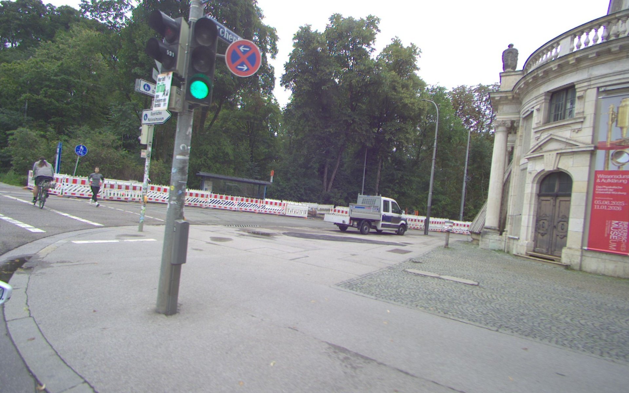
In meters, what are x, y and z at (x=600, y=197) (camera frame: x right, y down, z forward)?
(9.20, -0.23, 10.47)

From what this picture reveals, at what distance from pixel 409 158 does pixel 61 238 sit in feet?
142

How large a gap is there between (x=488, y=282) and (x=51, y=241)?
388 inches

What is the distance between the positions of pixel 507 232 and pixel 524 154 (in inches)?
137

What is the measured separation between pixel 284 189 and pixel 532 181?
82.1ft

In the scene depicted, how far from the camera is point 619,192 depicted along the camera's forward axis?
10129 mm

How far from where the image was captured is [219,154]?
31.0m

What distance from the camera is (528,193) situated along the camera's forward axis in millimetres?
12923

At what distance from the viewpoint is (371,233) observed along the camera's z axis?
20.0m

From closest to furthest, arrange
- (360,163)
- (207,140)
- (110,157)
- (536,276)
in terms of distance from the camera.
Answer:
(536,276) < (110,157) < (207,140) < (360,163)

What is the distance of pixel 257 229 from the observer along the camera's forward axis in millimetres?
15266

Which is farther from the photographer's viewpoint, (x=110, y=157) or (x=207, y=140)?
(x=207, y=140)

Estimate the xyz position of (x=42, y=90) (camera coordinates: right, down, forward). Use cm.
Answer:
(-2326, -938, 2751)

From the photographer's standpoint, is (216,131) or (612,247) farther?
(216,131)

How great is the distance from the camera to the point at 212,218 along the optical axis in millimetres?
17612

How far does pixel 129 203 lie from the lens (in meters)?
19.4

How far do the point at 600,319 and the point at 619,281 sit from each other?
5.70 metres

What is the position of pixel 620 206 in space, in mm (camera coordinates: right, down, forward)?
(9531, 39, 10102)

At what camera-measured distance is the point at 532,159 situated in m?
12.9

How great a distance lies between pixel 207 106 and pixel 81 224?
8.76m

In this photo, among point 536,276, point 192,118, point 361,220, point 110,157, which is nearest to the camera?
point 192,118

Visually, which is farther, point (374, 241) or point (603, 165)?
point (374, 241)

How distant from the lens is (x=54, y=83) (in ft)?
93.3
